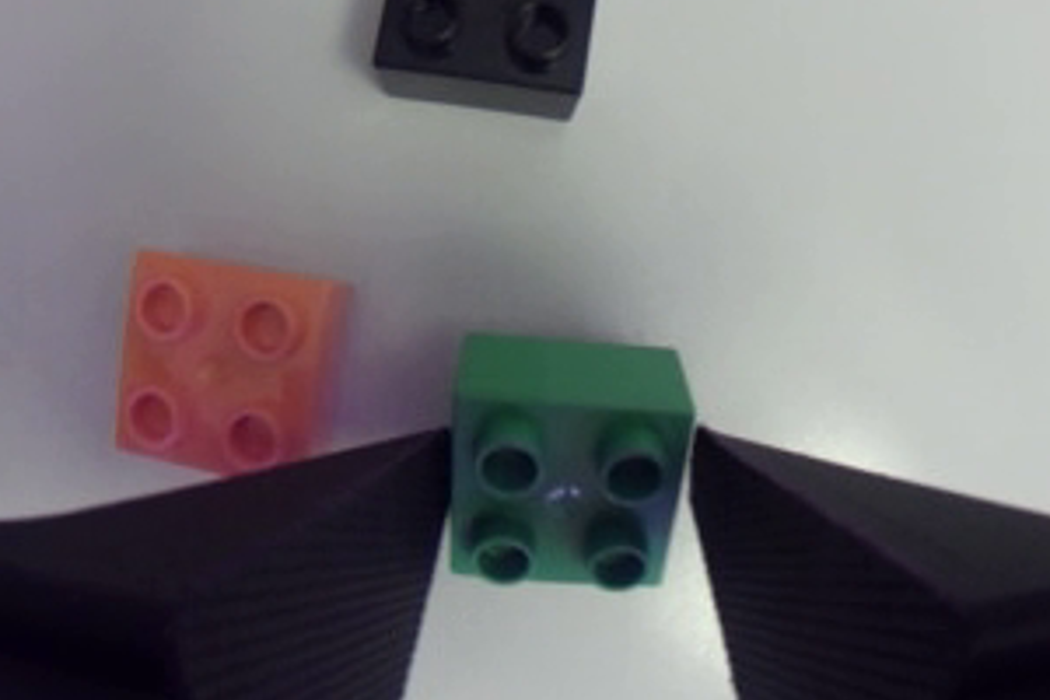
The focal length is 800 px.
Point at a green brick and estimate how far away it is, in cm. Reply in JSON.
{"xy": [579, 414], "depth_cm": 9.6}
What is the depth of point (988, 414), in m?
0.14
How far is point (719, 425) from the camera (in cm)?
13.3
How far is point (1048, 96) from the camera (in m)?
0.14
